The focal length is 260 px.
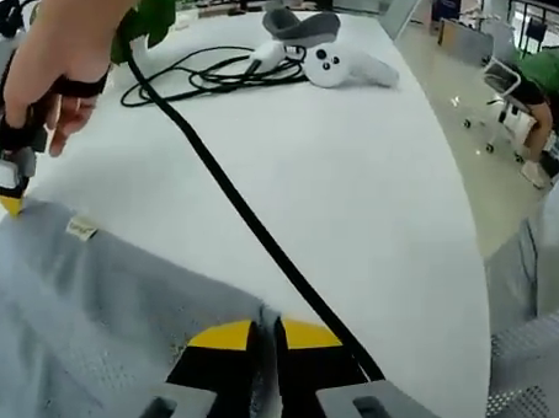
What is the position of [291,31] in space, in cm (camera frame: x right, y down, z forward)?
(2.2, -32.9, 40.4)

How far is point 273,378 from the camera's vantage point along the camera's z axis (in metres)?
0.103

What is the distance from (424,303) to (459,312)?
2.6 centimetres

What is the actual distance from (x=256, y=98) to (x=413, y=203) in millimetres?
221

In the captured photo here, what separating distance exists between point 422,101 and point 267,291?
0.329 metres

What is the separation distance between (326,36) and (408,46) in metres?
4.628

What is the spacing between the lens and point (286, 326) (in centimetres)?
10.3

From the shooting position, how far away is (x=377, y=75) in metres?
0.311

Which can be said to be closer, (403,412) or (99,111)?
(403,412)

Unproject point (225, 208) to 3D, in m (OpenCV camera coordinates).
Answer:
(-0.038, 0.000, 0.181)

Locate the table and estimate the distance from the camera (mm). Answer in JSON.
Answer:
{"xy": [384, 187], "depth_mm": 191}

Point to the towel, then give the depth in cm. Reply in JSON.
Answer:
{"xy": [75, 310], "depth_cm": 12.4}

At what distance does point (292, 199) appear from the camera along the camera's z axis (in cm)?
18.5

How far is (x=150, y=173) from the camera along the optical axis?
21.2 cm

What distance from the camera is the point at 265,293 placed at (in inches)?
5.46

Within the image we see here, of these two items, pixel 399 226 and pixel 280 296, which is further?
pixel 399 226

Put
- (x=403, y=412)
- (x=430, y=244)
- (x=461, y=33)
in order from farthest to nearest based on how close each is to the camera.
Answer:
(x=461, y=33)
(x=430, y=244)
(x=403, y=412)

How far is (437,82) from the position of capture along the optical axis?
2.477 metres

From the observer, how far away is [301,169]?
0.682 feet

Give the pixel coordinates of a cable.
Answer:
(249,223)

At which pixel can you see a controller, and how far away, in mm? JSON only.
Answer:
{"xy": [341, 64], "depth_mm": 299}
